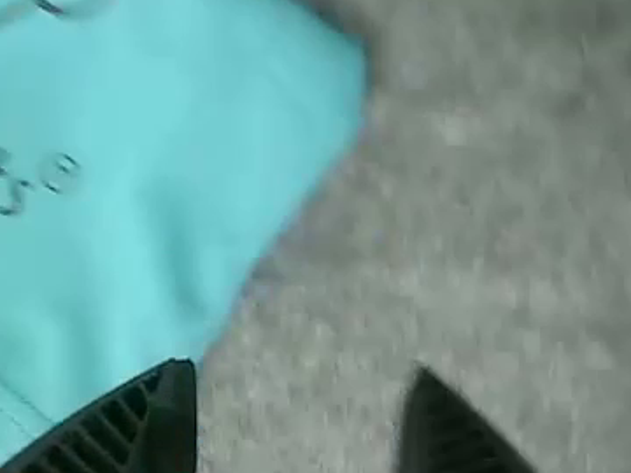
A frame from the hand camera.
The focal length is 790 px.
Estimate depth: the teal shirt at 39,134. Give it in mm.
Answer: 233
What is the distance between the camera and point 574,417 in mm?
Answer: 243
What's the distance between point 174,216 and the teal shirt at 39,134 in mm?
Answer: 48
Tell me the distance from the camera to point 174,216. Give it in mm.
Answer: 234
If I drew a straight line from point 56,349 to point 605,219, how long would it be in mm?
Answer: 167
Estimate how far from the lens point 92,281 is. Give it in mm.
Answer: 237
Looking at this photo, what's the depth of point 605,219 in mm?
Answer: 235
